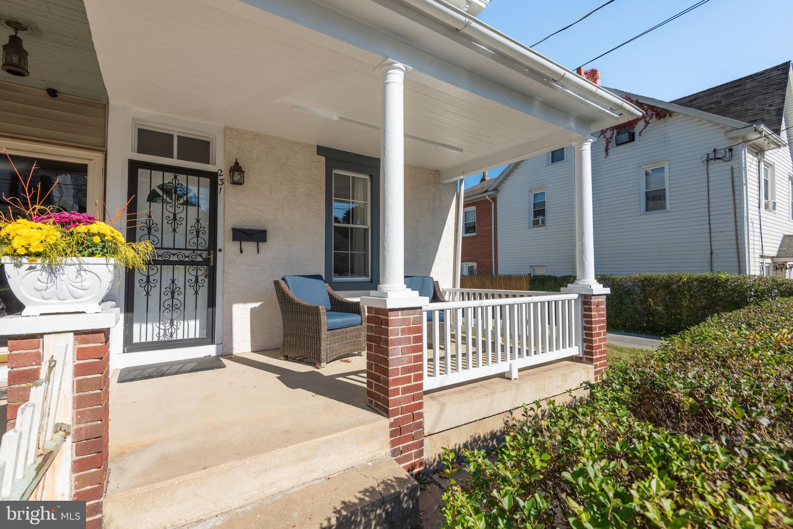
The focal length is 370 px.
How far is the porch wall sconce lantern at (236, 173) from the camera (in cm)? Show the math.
Endpoints: (236, 158), (236, 185)
True size ≈ 29.8 cm
Size in the image = 185 − 158 = 27 px
Depth = focal length × true size / size in the image = 370 × 29.8 / 27 = 408.4 cm
